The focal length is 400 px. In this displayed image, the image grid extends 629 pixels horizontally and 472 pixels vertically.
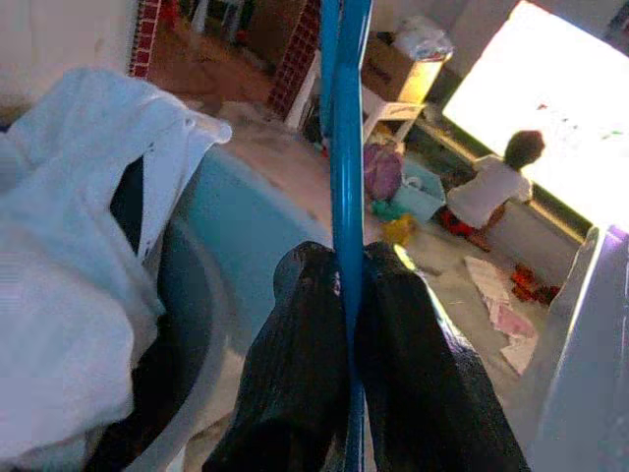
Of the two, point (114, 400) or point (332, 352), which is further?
point (114, 400)

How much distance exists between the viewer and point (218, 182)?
40.7 centimetres

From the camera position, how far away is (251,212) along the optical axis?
0.403 meters

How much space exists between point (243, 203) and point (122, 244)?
0.123 metres

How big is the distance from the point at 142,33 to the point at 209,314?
1293 millimetres

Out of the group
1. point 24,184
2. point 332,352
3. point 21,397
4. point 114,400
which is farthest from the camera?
point 24,184

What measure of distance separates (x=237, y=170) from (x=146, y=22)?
1171 mm

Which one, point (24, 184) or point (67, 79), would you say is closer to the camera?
point (24, 184)

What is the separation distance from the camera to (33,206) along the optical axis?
0.302m

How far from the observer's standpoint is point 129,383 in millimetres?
244

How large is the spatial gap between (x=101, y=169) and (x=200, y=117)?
0.135 meters

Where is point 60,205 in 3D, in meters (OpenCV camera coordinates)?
(-0.204, -0.023, 0.313)

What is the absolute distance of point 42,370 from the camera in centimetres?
20.4

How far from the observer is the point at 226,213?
0.412 metres

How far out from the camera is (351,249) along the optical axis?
82 millimetres

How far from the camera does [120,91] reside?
416 mm

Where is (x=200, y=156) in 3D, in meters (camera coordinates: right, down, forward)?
(-0.117, -0.078, 0.400)

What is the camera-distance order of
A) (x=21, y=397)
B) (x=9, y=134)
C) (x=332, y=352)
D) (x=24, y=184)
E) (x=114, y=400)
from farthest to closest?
1. (x=9, y=134)
2. (x=24, y=184)
3. (x=114, y=400)
4. (x=21, y=397)
5. (x=332, y=352)

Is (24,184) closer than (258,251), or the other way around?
(24,184)

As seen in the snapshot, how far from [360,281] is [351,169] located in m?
0.024

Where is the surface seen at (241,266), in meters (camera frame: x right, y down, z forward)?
(-0.080, 0.036, 0.422)

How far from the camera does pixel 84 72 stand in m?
0.432

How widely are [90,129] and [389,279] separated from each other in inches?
15.30
